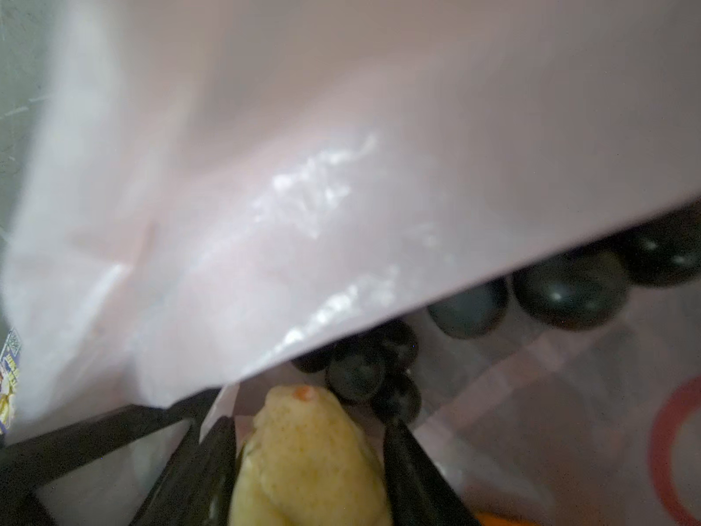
Q: Depth of the cream lumpy fruit located at (310, 474) from the viewer? Round it.
A: Approx. 3 inches.
Q: Answer this for the image: pixel (559, 387) closer to the camera than pixel (305, 405)? Return a boolean.
A: False
Q: How much farther from the viewer is pixel (7, 159) than pixel (565, 341)? Round it.
A: Approx. 5 inches.
Q: Pixel (604, 378) vs pixel (316, 424): is the first one nearer the camera? Return a boolean.
A: False
Q: What's the 3D distance pixel (305, 405) to pixel (565, 341)? Round it.
A: Approx. 3 inches.
Q: How far is pixel (499, 452) from where the picture was taken? Round it.
A: Approx. 4 inches.
